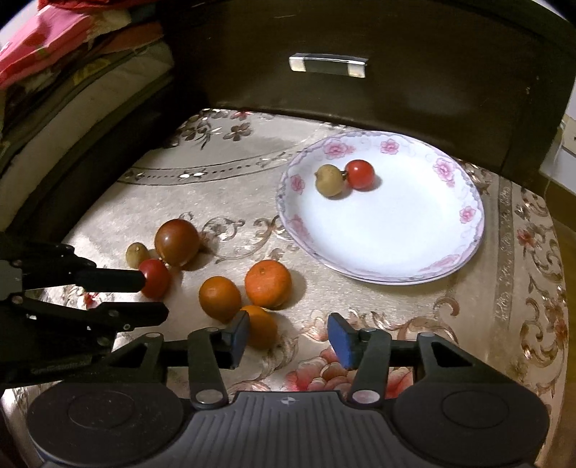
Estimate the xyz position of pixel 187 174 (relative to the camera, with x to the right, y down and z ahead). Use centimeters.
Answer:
(-13.0, -10.1, 31.1)

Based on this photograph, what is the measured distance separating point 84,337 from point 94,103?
1.139 ft

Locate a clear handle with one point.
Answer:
(328, 65)

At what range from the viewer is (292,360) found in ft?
0.58

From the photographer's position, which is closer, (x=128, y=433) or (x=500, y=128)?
(x=128, y=433)

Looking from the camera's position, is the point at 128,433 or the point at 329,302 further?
the point at 329,302

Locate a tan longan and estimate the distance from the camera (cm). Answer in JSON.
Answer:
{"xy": [328, 179], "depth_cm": 23.1}

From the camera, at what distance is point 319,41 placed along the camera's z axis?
9.09 inches

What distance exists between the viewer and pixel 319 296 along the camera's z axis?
201 mm

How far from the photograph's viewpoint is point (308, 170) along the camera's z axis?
0.822ft

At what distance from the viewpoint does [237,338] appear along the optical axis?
10.1 cm

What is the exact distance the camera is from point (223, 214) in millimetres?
263

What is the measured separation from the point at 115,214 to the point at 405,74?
0.38 m

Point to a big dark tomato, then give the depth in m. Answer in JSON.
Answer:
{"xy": [176, 242], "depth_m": 0.209}

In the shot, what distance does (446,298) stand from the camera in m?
0.18

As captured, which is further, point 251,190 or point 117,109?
point 117,109

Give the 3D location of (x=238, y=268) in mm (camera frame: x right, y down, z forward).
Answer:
(-44, 13, 225)

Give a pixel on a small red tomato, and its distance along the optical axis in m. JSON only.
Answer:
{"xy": [360, 174], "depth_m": 0.231}

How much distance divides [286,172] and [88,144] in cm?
30.5

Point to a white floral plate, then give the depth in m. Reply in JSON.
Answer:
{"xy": [396, 245], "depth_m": 0.207}

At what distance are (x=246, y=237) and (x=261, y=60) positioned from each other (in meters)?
0.24

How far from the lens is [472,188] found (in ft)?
0.64
